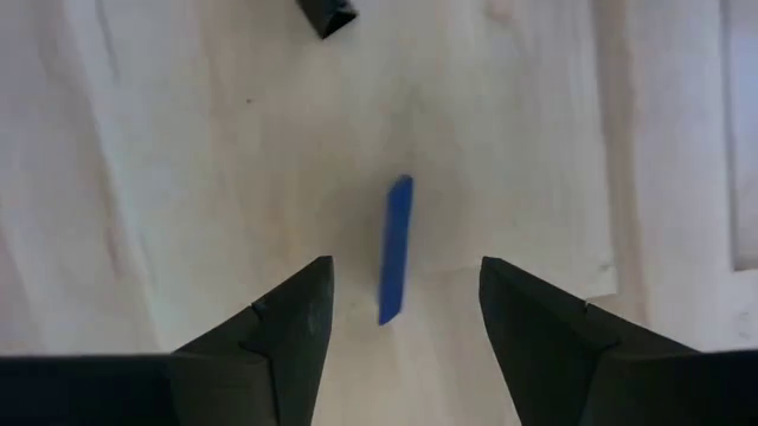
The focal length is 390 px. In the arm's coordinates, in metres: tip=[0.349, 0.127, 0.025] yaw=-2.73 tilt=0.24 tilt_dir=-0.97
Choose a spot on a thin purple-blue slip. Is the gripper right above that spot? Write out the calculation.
Thin purple-blue slip: pixel (400, 191)
Going straight down, the gripper lands at: (409, 249)
Error right in the image ≈ -0.003 m
Error up in the image ≈ 0.022 m
Image right, in the arm's axes = (cos(yaw), sin(yaw)) = (cos(-2.73), sin(-2.73)) = (-0.916, -0.400)
Image up, in the arm's axes = (-sin(yaw), cos(yaw)) = (0.400, -0.916)
Move = error right × image right + error up × image up = -0.003 × (-0.916, -0.400) + 0.022 × (0.400, -0.916) = (0.012, -0.019) m
Goal = tip + move = (0.349, 0.127) + (0.012, -0.019) = (0.361, 0.108) m
Distance to move = √(0.012² + (-0.019)²) = 0.022 m
Lined up (within 0.02 m)? 0.022 ≥ 0.02, so no
